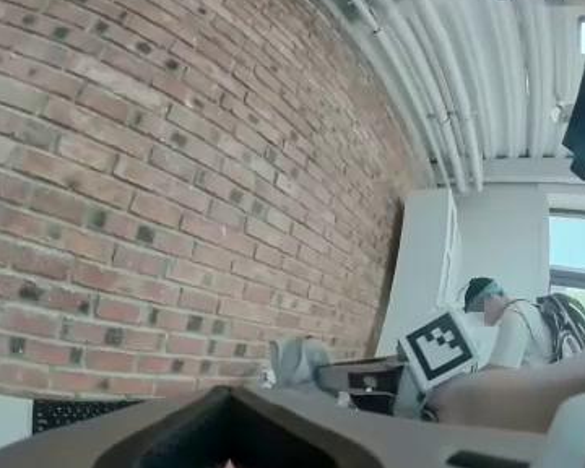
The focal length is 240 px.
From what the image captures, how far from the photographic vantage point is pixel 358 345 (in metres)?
1.268

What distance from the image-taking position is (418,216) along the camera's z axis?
1.470 m

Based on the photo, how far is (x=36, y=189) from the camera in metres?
0.291

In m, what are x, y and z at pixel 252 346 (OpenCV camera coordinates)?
(-0.112, 0.348, 0.696)

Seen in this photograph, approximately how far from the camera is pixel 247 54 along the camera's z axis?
68.5 centimetres

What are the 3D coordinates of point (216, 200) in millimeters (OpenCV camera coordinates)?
(-188, -88, 601)

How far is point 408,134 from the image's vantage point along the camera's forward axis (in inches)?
75.68

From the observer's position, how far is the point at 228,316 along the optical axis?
62.6 cm

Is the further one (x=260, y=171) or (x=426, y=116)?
(x=426, y=116)

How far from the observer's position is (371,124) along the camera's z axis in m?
1.337

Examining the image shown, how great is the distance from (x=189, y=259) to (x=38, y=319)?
355 millimetres

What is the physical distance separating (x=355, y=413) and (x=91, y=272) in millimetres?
506

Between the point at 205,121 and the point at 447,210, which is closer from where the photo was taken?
the point at 205,121

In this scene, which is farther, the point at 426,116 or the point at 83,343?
the point at 426,116

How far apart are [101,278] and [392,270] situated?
62.60 inches

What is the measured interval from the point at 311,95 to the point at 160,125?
2.102 feet

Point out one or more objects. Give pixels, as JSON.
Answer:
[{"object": "keyboard", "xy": [86, 413]}]

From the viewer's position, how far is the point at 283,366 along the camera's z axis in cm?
29.1
